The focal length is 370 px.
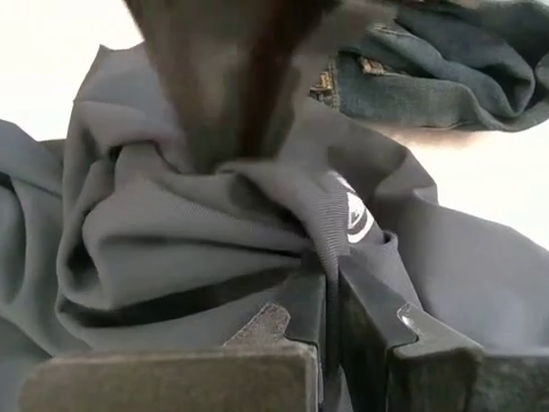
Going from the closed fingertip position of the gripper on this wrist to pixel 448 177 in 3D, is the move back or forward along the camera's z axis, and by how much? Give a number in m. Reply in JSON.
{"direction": "forward", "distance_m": 0.163}

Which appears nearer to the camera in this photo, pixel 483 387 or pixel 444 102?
pixel 483 387

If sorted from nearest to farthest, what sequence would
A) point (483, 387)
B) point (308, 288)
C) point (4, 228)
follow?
point (483, 387)
point (308, 288)
point (4, 228)

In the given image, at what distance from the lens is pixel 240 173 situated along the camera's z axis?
11.6 cm

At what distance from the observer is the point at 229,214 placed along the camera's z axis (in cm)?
11.5

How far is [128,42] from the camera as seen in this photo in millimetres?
272

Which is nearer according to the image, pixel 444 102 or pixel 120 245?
pixel 120 245

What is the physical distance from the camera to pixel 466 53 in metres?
0.25

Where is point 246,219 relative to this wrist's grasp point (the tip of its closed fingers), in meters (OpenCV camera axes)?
(-0.025, -0.016, 0.005)

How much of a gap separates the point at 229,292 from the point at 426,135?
228mm

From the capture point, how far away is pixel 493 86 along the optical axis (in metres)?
0.25

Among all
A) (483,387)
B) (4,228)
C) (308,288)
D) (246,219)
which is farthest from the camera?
(4,228)

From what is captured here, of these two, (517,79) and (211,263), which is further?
(517,79)

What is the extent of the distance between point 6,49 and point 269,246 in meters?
0.25

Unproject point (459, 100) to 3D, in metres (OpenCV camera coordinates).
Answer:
(0.129, -0.074, 0.250)

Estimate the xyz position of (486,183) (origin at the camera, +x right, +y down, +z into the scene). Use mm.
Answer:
(164, -17, 276)

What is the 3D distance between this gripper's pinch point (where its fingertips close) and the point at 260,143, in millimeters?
47

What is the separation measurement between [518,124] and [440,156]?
0.188ft

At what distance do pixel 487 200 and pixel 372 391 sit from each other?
0.25 meters

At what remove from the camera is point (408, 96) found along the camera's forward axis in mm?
256

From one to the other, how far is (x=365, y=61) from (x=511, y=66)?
0.326 ft

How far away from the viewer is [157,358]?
0.04 metres

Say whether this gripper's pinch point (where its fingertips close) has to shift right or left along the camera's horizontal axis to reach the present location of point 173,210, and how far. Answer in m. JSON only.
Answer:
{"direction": "left", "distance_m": 0.048}

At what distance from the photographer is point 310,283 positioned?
0.274 feet

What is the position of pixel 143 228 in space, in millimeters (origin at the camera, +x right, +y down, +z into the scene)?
(-42, 7, 121)

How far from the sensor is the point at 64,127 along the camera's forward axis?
0.756 ft

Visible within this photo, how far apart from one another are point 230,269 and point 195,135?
0.04 metres
